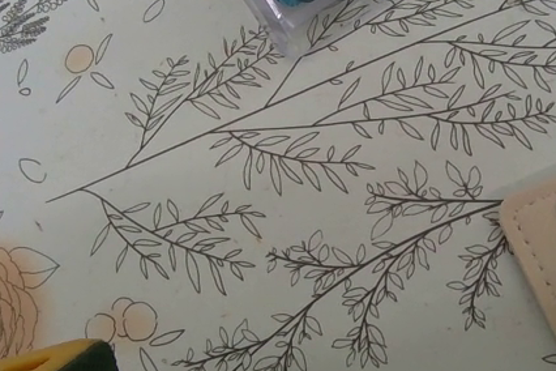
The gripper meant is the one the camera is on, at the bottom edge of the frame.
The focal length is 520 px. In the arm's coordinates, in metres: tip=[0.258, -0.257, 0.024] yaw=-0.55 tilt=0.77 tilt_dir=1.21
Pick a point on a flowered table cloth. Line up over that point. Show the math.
Flowered table cloth: at (269, 224)
Going straight down, the gripper lands at: (376, 359)
Gap right in the picture: about -0.025 m
Gap up in the picture: about 0.031 m
Picture right, in the arm's axes = (cos(yaw), sin(yaw)) = (cos(-0.55), sin(-0.55)) = (0.853, -0.523)
Picture up, in the arm's axes = (-sin(yaw), cos(yaw)) = (0.523, 0.853)
Move = gap right * picture right + gap up * picture up = -0.025 * (0.853, -0.523) + 0.031 * (0.523, 0.853) = (-0.005, 0.040) m
Goal = tip + move = (0.258, -0.257) + (-0.005, 0.040) = (0.253, -0.217) m
Distance to move = sqrt((-0.005)^2 + 0.040^2) = 0.040 m
Already lined up (within 0.02 m)? 0.040 >= 0.02, so no
